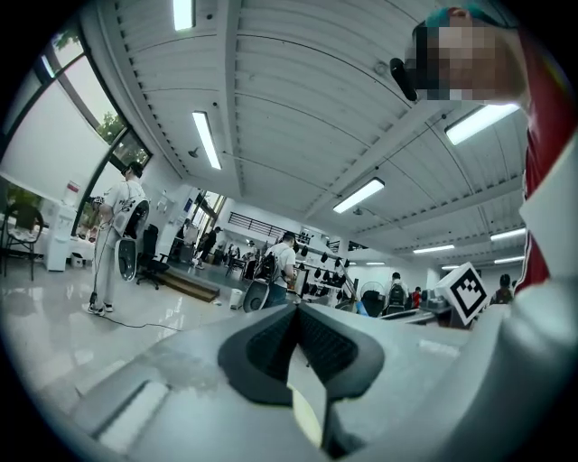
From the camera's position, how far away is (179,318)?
135.9 cm

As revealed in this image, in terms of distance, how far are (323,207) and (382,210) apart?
4.433 ft

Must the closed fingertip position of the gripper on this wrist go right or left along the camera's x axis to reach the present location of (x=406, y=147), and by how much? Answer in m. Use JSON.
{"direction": "right", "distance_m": 1.403}

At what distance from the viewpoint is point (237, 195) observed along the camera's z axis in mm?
3439

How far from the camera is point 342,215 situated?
330.9 cm

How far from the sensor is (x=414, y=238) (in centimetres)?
307.4

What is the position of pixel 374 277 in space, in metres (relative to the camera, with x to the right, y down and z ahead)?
(3.289, 1.777, 4.732)

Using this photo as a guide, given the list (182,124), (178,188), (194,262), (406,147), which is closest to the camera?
(406,147)

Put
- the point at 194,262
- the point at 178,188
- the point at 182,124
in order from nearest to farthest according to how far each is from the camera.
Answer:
the point at 182,124 < the point at 178,188 < the point at 194,262

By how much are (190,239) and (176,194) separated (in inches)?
66.41

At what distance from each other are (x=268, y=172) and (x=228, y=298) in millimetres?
3001

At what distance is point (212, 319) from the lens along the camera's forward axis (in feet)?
5.757

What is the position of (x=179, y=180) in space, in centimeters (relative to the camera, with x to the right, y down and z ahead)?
(-310.7, -146.9, 302.8)

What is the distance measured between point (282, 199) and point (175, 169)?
2940 mm

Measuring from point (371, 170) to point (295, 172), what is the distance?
127.3 centimetres

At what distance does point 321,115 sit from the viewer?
1.245m

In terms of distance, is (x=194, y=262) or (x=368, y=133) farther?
(x=194, y=262)

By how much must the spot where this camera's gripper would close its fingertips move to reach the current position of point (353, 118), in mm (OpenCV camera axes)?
(680, -1306, 1044)

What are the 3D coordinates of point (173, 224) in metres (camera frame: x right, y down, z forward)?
(-3.049, -0.217, 2.906)

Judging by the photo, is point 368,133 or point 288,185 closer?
point 368,133

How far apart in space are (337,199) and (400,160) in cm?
146.7

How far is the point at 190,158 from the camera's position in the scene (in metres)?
2.508

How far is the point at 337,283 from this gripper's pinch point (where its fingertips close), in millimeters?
3478

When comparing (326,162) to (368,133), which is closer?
(368,133)

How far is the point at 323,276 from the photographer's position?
10.361ft

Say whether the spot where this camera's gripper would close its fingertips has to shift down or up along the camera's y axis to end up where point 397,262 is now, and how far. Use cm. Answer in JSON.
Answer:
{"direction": "down", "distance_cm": 104.9}

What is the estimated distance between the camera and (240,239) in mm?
4827
